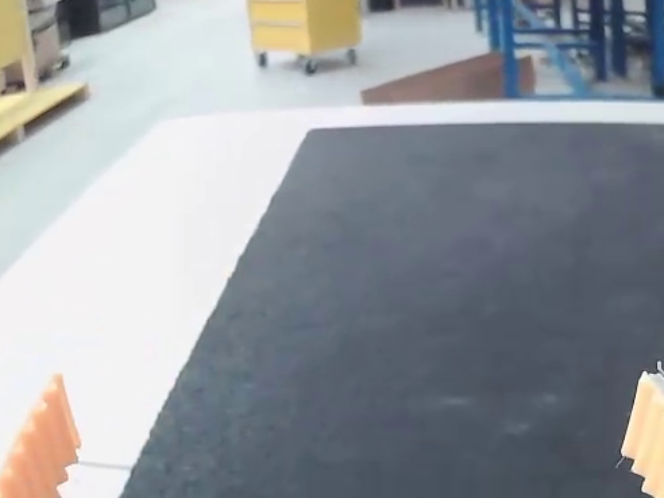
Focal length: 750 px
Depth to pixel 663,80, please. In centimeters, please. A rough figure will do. 298
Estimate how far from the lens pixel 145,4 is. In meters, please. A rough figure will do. 7.25
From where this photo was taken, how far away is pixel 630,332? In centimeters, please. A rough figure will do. 48
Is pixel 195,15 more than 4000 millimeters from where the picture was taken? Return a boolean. True
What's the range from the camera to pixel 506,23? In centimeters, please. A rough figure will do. 287
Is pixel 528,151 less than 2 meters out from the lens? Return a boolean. True
